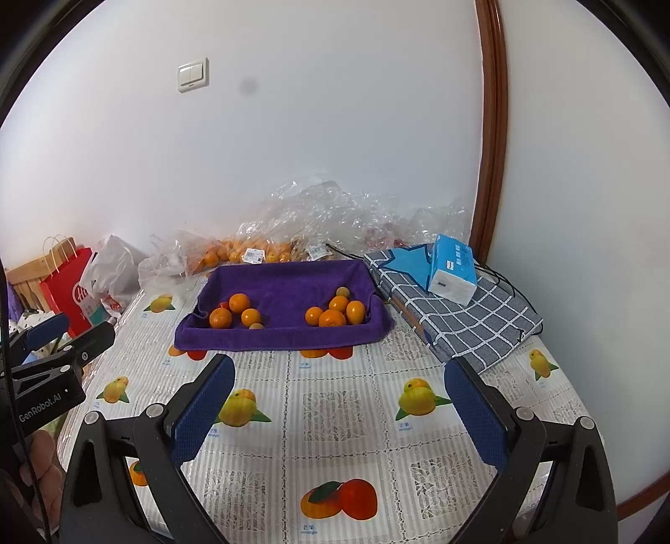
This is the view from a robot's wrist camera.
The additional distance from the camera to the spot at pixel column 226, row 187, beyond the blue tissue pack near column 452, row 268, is 15.7 centimetres.
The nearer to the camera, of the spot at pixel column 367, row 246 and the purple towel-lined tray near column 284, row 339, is the purple towel-lined tray near column 284, row 339.
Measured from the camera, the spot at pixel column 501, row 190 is 59.6 centimetres away.
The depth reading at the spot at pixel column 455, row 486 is 20.5 centimetres.
